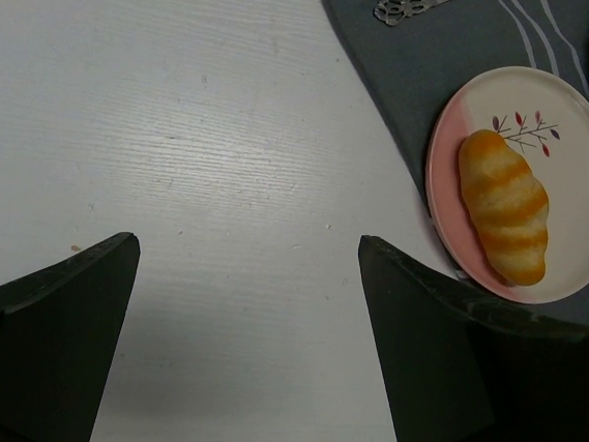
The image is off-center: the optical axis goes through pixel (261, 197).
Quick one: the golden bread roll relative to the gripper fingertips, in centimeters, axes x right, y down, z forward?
(19.6, -1.2, 16.3)
